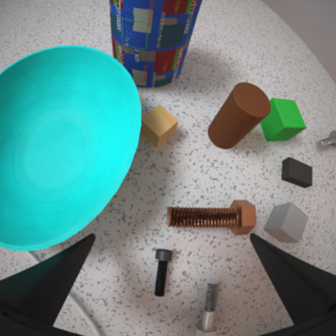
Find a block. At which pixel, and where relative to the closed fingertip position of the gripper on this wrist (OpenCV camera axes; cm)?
(297,173), offset (12.5, -4.1, 4.4)

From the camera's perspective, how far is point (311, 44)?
0.37 metres

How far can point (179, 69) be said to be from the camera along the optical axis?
0.567ft

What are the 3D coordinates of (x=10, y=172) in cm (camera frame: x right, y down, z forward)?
(-13.9, 0.4, 13.2)

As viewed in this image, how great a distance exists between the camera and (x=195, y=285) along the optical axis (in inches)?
5.29

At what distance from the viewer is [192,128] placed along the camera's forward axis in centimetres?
17.5

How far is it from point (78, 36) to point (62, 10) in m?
0.11

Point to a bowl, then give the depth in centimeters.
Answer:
(47,146), 14.8 centimeters

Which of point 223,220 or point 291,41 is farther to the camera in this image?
point 291,41

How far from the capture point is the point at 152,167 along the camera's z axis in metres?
0.16

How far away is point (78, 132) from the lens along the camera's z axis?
6.12 inches

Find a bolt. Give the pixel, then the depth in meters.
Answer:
(215, 217), 0.133 meters

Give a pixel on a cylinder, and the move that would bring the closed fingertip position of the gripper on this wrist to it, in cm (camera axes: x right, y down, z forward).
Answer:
[239,116], offset (4.6, -8.2, 0.6)

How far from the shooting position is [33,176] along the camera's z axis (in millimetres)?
139

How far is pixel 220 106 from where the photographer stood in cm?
18.8

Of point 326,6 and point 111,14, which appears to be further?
point 326,6

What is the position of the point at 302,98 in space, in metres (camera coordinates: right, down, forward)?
(0.192, -0.101, 0.219)

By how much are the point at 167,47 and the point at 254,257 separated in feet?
0.63

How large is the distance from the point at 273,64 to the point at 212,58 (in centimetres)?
10.5

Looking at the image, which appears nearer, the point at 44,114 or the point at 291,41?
the point at 44,114

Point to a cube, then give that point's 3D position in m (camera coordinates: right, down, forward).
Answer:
(158,125), at (-0.007, -0.033, 0.147)

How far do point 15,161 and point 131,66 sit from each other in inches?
5.31
